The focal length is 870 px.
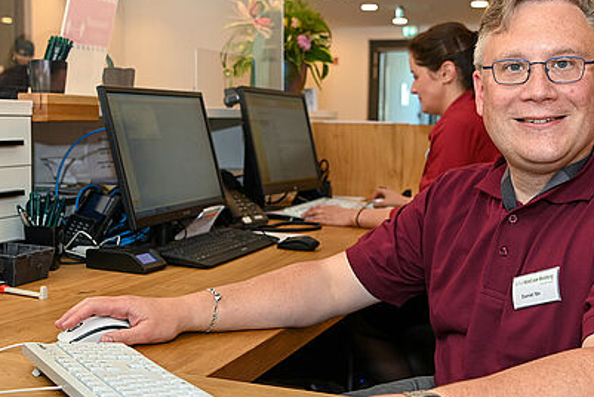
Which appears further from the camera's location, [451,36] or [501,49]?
[451,36]

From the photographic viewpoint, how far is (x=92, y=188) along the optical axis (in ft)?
7.14

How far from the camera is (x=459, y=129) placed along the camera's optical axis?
2737 mm

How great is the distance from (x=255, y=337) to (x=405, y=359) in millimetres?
1075

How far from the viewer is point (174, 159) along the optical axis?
2.26 meters

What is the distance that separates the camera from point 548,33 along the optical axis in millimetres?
1349

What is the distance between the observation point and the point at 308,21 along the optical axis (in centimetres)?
421

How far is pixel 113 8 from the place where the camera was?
252 centimetres

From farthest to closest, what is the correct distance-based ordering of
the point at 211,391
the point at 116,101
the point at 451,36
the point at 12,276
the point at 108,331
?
the point at 451,36 > the point at 116,101 > the point at 12,276 > the point at 108,331 > the point at 211,391

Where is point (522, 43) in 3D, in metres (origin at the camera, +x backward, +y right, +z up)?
(-1.37, 0.35, 0.24)

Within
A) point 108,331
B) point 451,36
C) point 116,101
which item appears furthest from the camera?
point 451,36

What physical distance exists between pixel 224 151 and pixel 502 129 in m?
2.12

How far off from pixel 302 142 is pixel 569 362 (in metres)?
2.44

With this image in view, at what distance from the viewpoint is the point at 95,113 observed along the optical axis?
2.24m

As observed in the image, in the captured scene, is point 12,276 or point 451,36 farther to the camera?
point 451,36

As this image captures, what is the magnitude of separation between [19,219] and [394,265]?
3.09 feet

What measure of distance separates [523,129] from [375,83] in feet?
45.4

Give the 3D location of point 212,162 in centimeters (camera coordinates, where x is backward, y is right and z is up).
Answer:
(-249, -24, 10)

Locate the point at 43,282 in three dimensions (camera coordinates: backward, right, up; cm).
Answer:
(-178, -52, -17)

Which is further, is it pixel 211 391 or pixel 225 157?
pixel 225 157

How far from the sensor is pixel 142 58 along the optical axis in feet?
12.6

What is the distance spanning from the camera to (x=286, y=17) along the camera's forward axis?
13.9ft

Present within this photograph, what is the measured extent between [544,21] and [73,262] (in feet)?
3.90
